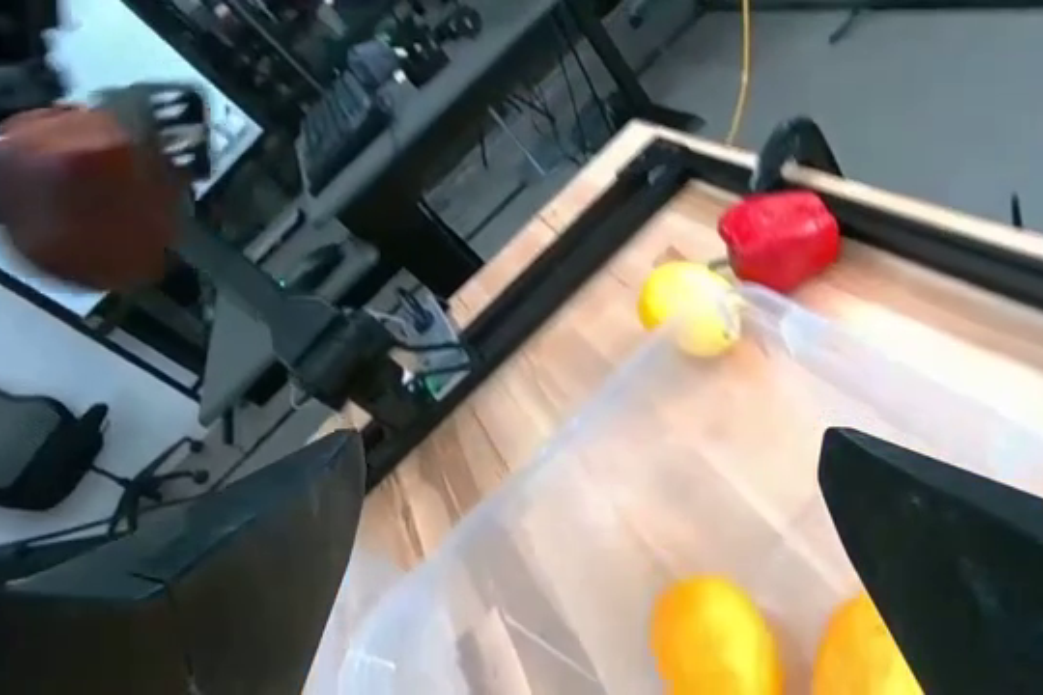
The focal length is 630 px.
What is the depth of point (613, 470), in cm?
45.4
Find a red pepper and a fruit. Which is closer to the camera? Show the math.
Red pepper: pixel (777, 228), depth ≈ 42.4 cm
Fruit: pixel (713, 639), depth ≈ 26.2 cm
Depths: 26.2 < 42.4
Closer to the camera: fruit
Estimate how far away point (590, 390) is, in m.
0.521
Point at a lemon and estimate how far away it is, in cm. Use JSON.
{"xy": [686, 296], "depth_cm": 43.0}
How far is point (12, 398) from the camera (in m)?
2.950
